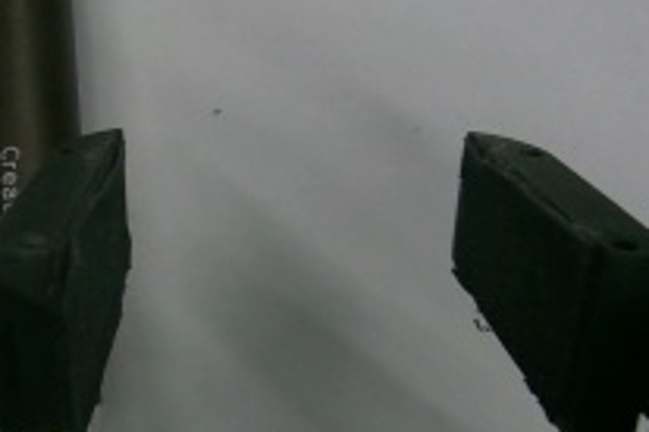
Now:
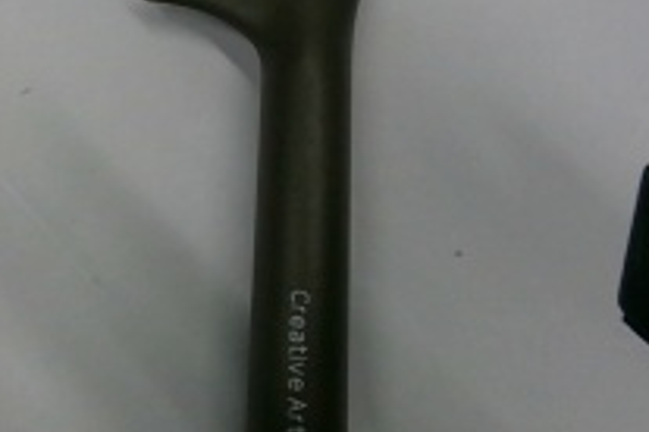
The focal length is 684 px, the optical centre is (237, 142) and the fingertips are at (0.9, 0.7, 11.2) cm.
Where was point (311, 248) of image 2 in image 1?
[23, 104]
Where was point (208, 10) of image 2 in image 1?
out of view
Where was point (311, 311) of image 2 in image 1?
[26, 161]
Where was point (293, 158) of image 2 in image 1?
[1, 26]
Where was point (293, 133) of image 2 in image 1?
[0, 3]
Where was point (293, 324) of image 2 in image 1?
[5, 180]
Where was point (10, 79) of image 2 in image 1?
out of view
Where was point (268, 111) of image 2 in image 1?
out of view
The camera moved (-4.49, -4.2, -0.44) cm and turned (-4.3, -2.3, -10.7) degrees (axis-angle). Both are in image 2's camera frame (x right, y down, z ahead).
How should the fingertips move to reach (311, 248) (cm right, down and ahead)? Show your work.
Same point in image 1: (23, 104)
Lens distortion: small
With the camera's turn undone = (23, 104) rotated by (4.3, 2.3, 10.7) degrees = (66, 17)
Parallax in x = 66 - 311 = -245 px
Pixels from centre = 66 - 237 = -171 px
Depth = (focal length · move right - pixels from centre · move ahead) / parallax = (684 · (-4.49) - (-171) · (-0.44)) / (-245) = (-3071.16 - 75.24) / (-245) = -3146.4 / (-245) = 12.8 cm
Right of the camera = (x - centre x) · depth / focal length = (311 - 237) · 12.8 / 684 = 1.4 cm
Down from the camera = (y - centre y) · depth / focal length = (248 - 142) · 12.8 / 684 = 2.0 cm
From the fingertips = (right, down, depth) - fingertips = (1.4, 2.0, 12.8) - (0.9, 0.7, 11.2) = (0.5, 1.3, 1.6) cm
Between the fingers? maybe
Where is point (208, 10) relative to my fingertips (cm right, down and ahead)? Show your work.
Same point in image 1: out of view, so can't triangulate
Estimated depth ≈ 14.4 cm
Right of the camera = (x - centre x) · depth / focal length = (208 - 237) · 14.4 / 684 = -0.6 cm
Down from the camera = (y - centre y) · depth / focal length = (10 - 142) · 14.4 / 684 = -2.8 cm
From the fingertips = (right, down, depth) - fingertips = (-0.6, -2.8, 14.4) - (0.9, 0.7, 11.2) = (-1.5, -3.5, 3.2) cm
Between the fingers? no
